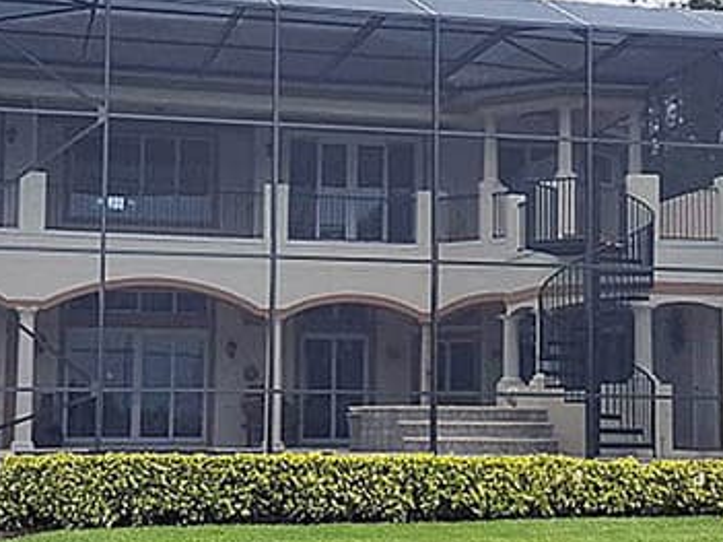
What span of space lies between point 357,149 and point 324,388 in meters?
3.18

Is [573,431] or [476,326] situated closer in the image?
[573,431]

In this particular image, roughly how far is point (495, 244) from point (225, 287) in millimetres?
3386

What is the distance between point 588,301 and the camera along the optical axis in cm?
1605

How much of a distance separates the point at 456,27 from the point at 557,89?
4121mm

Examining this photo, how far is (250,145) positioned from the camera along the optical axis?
21.1m

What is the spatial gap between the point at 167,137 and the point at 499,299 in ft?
15.5

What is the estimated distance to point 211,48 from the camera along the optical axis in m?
18.0

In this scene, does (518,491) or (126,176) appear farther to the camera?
(126,176)

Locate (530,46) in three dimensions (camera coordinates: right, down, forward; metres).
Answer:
(1.79, -2.38, 17.55)

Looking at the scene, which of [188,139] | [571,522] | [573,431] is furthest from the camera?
[188,139]

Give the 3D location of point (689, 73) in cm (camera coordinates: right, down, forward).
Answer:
(366, -222, 1868)

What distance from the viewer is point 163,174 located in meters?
21.0

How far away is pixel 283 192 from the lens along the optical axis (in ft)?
67.5

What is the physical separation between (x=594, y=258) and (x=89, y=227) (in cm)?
624

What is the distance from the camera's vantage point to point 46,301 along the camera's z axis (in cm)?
1904

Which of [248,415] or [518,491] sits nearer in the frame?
[518,491]

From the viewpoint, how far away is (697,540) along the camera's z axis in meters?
12.8

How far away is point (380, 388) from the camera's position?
71.2 feet

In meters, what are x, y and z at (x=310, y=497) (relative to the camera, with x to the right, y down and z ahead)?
(-0.44, 1.94, 14.15)

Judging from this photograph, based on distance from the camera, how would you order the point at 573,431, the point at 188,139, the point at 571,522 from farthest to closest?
the point at 188,139
the point at 573,431
the point at 571,522

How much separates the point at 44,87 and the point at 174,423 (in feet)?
14.9

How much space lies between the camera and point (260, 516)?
14.2 m
